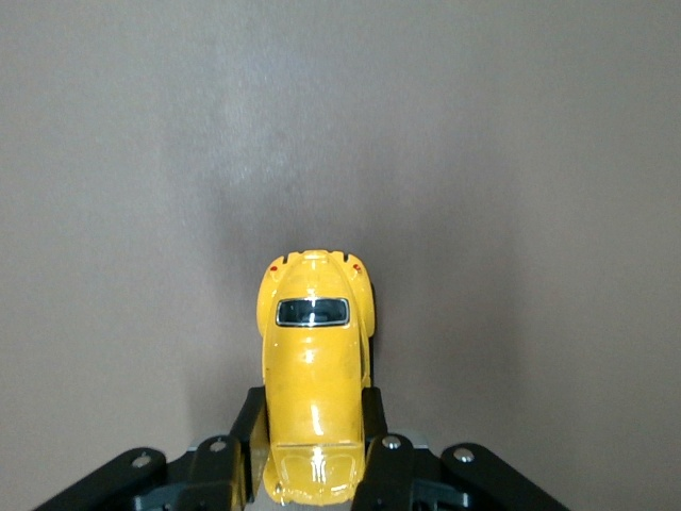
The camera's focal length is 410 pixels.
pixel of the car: (313, 367)
